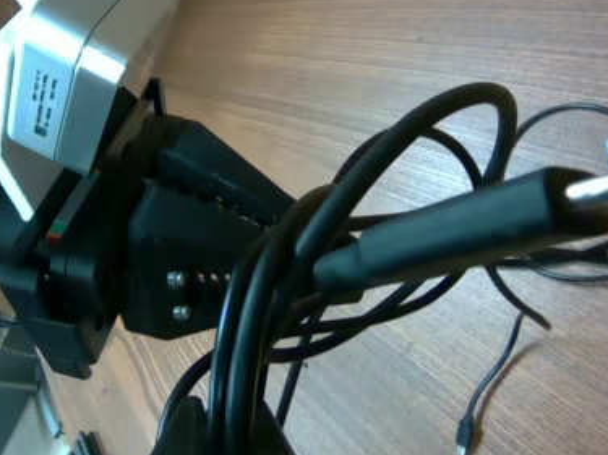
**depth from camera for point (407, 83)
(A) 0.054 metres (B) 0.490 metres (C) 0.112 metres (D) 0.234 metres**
(B) 0.490 metres

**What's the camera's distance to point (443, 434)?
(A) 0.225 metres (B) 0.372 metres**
(B) 0.372 metres

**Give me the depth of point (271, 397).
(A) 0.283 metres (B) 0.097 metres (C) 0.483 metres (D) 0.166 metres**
(C) 0.483 metres

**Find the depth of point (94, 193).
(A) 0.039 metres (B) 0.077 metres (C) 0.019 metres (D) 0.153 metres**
(D) 0.153 metres

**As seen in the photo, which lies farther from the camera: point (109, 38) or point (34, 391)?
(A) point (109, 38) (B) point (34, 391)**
(B) point (34, 391)

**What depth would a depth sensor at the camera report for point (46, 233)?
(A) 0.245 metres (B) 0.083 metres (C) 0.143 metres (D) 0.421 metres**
(C) 0.143 metres

